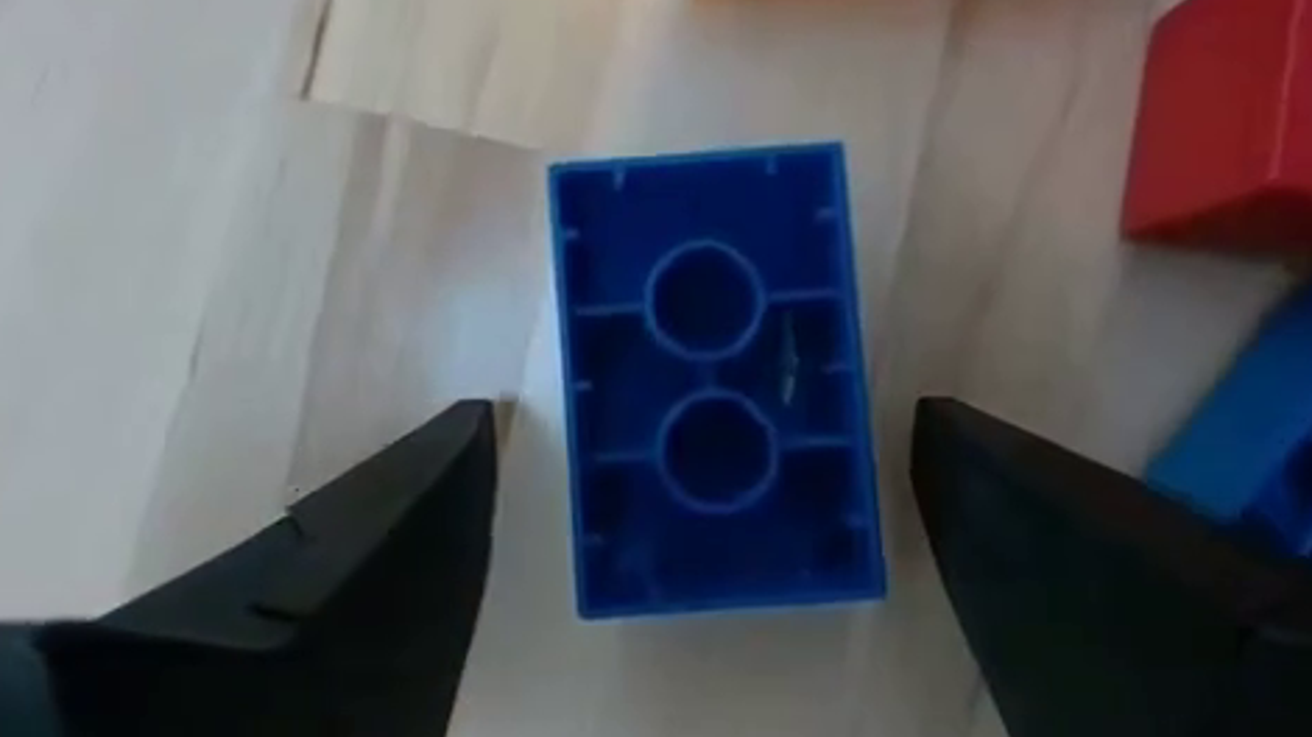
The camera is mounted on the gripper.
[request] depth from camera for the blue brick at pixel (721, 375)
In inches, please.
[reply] That's 3.9in.
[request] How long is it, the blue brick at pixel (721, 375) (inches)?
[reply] Around 1.9in long.
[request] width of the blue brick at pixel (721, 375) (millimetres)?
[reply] Around 32mm, I'd say.
